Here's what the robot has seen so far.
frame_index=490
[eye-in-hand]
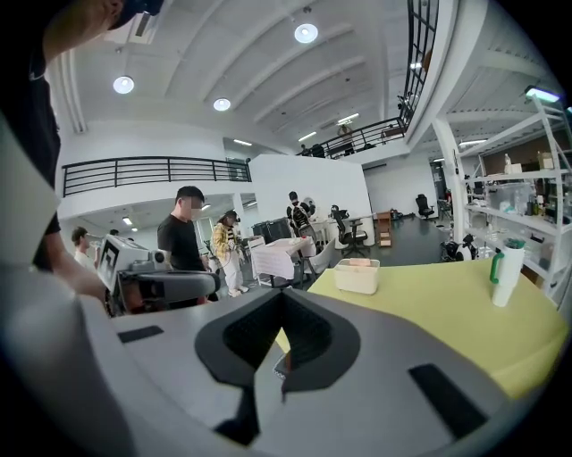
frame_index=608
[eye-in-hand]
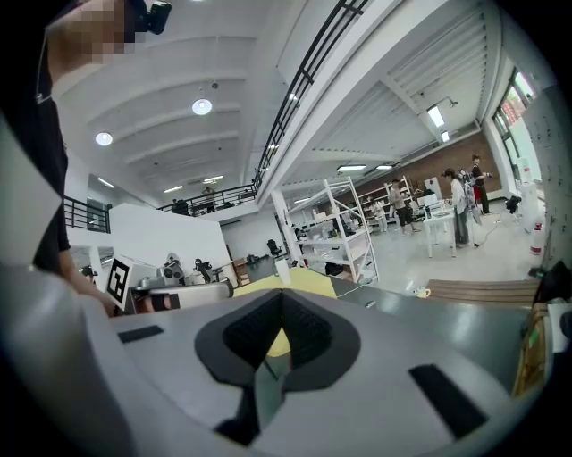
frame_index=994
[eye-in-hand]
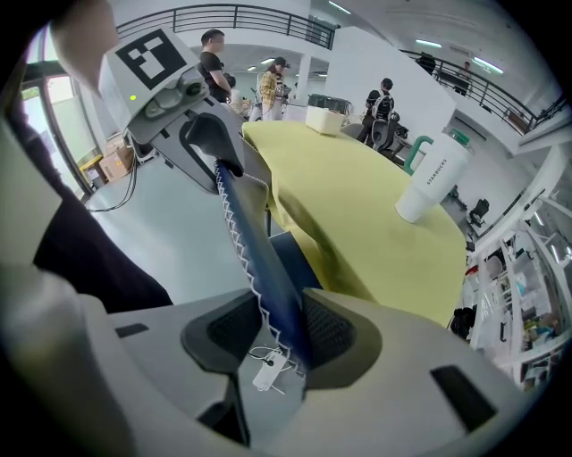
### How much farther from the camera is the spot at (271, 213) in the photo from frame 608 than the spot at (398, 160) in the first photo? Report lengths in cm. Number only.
345

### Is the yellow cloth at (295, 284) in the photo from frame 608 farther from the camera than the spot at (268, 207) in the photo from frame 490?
No.

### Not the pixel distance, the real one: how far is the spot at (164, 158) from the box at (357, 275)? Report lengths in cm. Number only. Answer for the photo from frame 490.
499

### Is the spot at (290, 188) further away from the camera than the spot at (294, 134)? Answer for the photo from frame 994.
No.

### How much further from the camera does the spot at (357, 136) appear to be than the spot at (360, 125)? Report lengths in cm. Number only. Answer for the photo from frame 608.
38

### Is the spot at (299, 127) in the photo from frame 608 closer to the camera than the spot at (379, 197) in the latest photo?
No.

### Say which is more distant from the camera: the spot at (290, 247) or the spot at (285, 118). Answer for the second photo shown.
spot at (290, 247)

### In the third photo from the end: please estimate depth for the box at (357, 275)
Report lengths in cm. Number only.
56

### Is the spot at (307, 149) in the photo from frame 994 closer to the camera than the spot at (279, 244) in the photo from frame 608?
Yes.

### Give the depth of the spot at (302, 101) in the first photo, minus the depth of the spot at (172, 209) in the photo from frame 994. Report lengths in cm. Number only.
387

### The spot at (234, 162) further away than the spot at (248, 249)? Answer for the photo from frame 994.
Yes.

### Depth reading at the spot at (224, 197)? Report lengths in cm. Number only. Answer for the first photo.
528

